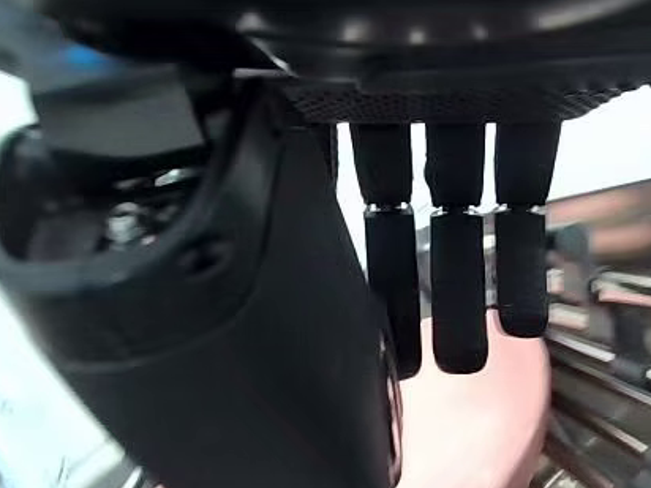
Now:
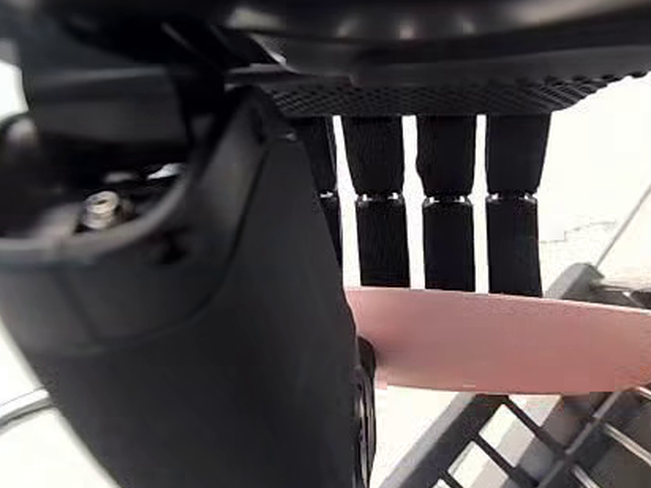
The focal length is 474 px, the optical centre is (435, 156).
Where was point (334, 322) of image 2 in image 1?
on the gripper
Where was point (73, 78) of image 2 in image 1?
moved
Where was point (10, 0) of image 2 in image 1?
moved
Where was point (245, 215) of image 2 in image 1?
on the gripper
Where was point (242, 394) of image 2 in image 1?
on the gripper
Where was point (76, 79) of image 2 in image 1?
moved
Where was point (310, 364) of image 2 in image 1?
on the gripper
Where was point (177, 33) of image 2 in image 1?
on the gripper
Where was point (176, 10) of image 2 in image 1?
on the gripper
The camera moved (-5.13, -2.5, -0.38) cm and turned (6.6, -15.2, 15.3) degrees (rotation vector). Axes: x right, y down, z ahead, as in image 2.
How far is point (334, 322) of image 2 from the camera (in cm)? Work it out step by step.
Same point in image 1: it moves with the camera, so can't triangulate
Estimated depth ≈ 7.5 cm
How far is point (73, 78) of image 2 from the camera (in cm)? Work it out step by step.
Same point in image 1: it moved, so can't triangulate
Estimated depth ≈ 5.1 cm
